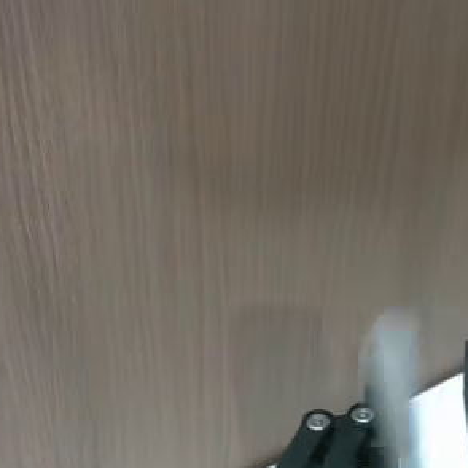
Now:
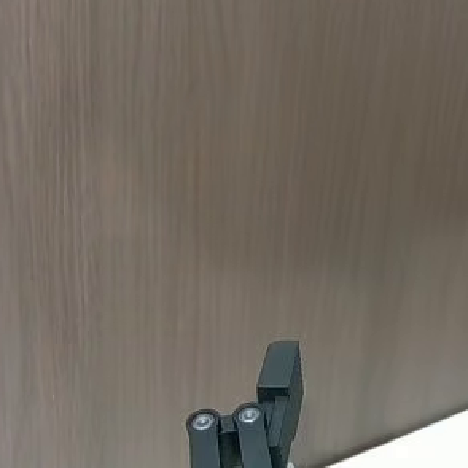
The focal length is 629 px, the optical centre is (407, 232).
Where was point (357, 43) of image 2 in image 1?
out of view
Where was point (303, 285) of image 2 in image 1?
[326, 221]
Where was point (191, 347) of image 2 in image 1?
[196, 303]
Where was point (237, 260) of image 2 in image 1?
[247, 193]
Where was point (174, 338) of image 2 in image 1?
[174, 293]
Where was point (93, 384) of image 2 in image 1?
[76, 355]
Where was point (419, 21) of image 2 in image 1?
out of view
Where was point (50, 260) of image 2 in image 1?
[2, 203]
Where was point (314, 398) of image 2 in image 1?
[340, 350]
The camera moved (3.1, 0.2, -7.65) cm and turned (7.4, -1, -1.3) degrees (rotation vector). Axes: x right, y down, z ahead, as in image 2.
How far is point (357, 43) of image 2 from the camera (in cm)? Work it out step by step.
Same point in image 1: out of view, so can't triangulate
Estimated depth ≈ 38.4 cm
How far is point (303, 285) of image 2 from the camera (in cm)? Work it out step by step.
Same point in image 1: (326, 221)
Lens distortion: small
With the camera's turn undone = (326, 221) rotated by (-7.4, 1, 1.3) degrees = (336, 301)
Shift in x = 336 − 303 = 33 px
Pixels from centre = 336 − 407 = -71 px
Depth = (focal length × move right − pixels from centre × move ahead) ÷ shift = (629 × 3.1 − (-71) × (-7.65)) ÷ 33 = (1949.9 − 543.15) ÷ 33 = 1406.75 ÷ 33 = 42.6 cm
